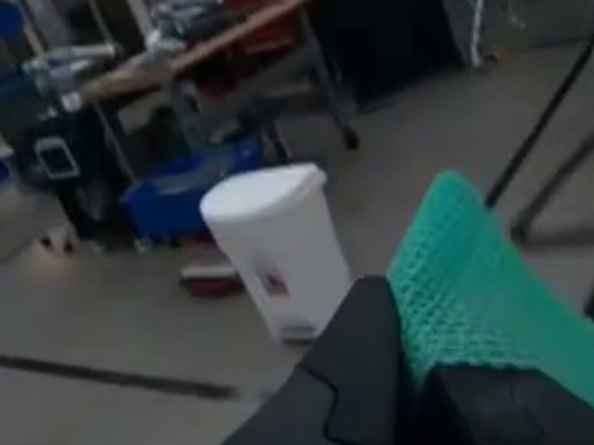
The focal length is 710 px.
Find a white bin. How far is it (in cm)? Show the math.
Location: (281, 246)
Opposite edges: (257, 171), (301, 341)
Apparent span = √((301 − 257)² + (341 − 171)²) = 176 px
Physical span ≈ 64.5 cm
Depth = focal length × physical span ÷ apparent span = 710 × 64.5 ÷ 176 = 260.2 cm
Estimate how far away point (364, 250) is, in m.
3.139
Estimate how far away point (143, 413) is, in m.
2.576
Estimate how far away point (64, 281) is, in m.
4.072
